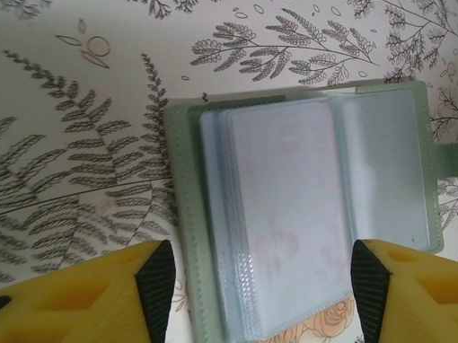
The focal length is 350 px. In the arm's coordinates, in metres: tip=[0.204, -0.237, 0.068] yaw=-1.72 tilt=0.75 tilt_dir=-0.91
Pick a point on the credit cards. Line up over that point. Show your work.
Credit cards: pixel (280, 199)
Spot straight below the gripper: (195, 225)
Error right in the image ~ 0.036 m
Error up in the image ~ 0.006 m
Image right, in the arm's axes = (cos(yaw), sin(yaw)) = (cos(-1.72), sin(-1.72)) = (-0.149, -0.989)
Image up, in the arm's axes = (-sin(yaw), cos(yaw)) = (0.989, -0.149)
Move = error right * image right + error up * image up = 0.036 * (-0.149, -0.989) + 0.006 * (0.989, -0.149) = (0.001, -0.036) m
New position = tip + move = (0.204, -0.237) + (0.001, -0.036) = (0.205, -0.273) m
Length of the move = sqrt(0.001**2 + (-0.036)**2) = 0.036 m
Lined up before moving (within 0.02 m)? 0.036 >= 0.02, so no
